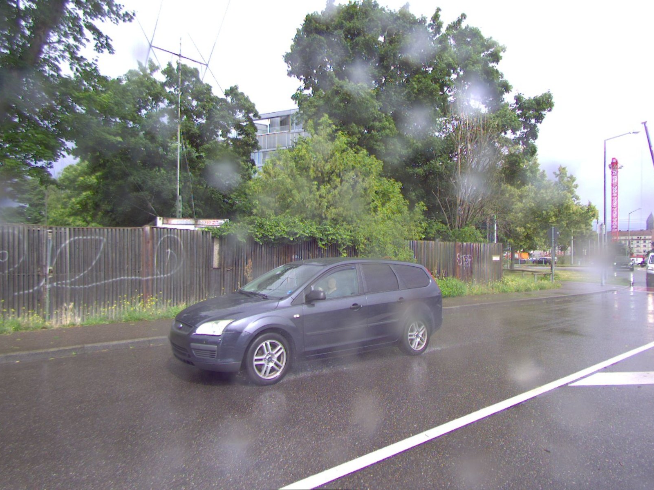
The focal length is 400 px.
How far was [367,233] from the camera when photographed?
13375mm

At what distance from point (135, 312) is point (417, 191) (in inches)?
543

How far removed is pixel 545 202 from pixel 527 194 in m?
3.39

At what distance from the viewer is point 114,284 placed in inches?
351

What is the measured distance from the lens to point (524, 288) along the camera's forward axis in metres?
17.8

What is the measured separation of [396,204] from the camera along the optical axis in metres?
16.6

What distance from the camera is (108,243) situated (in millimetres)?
8837

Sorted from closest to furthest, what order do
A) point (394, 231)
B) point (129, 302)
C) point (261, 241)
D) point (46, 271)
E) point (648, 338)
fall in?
point (648, 338) → point (46, 271) → point (129, 302) → point (261, 241) → point (394, 231)

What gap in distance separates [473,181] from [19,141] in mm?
19537

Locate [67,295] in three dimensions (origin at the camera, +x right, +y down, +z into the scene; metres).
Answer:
(-5.48, 1.03, 8.35)

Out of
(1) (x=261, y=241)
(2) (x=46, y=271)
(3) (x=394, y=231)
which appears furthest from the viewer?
(3) (x=394, y=231)

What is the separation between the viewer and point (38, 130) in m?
13.1

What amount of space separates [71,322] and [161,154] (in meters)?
21.7

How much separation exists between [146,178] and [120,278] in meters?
18.0

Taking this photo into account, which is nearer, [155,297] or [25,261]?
[25,261]

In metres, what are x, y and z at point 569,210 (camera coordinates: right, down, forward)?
(20.14, -2.73, 34.08)

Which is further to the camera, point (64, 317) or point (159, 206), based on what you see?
point (159, 206)

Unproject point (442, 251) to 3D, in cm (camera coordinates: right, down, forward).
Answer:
(459, 25, 1615)

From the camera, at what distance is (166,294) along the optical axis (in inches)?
379

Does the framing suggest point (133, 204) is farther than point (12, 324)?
Yes

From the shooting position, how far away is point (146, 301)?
922 cm

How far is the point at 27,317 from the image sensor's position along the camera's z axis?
7.68 m

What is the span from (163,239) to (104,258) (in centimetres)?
133
